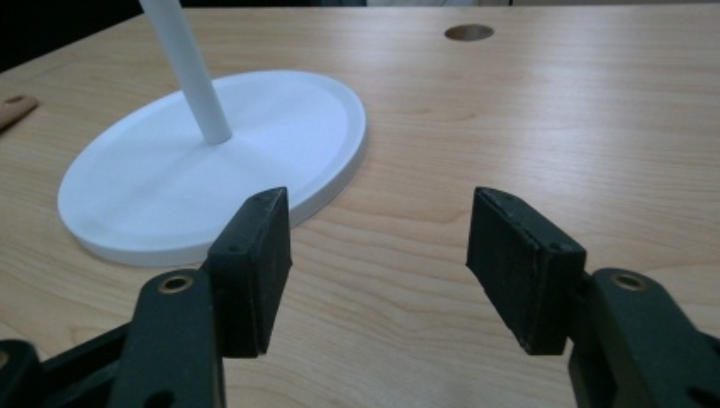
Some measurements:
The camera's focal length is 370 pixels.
How much farther from the camera is the point at [92, 43] than the point at [438, 138] in centimeters? -> 27.9
From the viewpoint of this shot, is the point at [294, 313] under 10 centimeters away? (Y/N) -> N
What's the distance to the point at [474, 335] from the camera position in centimeters? -> 14.3
